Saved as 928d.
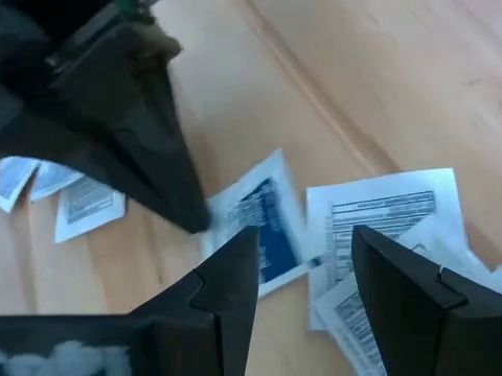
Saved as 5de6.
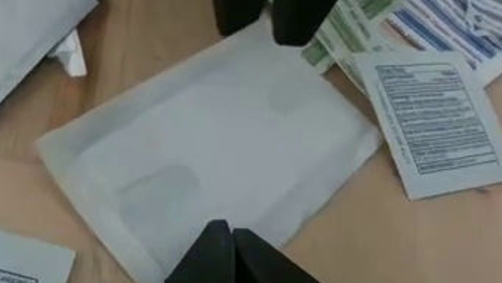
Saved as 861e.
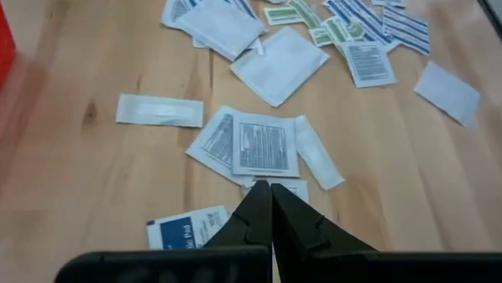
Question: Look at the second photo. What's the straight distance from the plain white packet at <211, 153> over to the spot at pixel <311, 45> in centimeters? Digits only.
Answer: 5.9

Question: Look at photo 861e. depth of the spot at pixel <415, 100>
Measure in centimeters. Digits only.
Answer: 26.3

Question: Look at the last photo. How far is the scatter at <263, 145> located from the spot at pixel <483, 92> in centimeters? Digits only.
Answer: 26.1

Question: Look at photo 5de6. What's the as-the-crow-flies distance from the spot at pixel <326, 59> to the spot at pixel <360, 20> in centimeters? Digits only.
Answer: 2.5

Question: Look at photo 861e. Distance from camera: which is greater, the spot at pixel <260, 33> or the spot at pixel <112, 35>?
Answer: spot at pixel <260, 33>

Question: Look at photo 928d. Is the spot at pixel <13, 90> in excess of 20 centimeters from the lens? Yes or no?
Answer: No.

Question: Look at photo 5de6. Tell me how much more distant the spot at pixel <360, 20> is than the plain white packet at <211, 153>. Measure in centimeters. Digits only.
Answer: 5.1

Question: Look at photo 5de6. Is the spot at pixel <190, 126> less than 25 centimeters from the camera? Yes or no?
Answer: Yes.

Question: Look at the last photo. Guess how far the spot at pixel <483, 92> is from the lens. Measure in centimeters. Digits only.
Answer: 29.1

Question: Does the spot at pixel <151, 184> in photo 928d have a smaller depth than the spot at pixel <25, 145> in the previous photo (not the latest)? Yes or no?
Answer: No.

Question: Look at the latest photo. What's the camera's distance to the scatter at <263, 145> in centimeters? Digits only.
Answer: 20.3

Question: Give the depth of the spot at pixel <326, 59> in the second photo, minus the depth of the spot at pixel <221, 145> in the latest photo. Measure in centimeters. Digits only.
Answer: -3.5

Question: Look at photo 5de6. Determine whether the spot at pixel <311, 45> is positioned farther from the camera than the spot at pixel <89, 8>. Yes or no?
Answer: Yes.

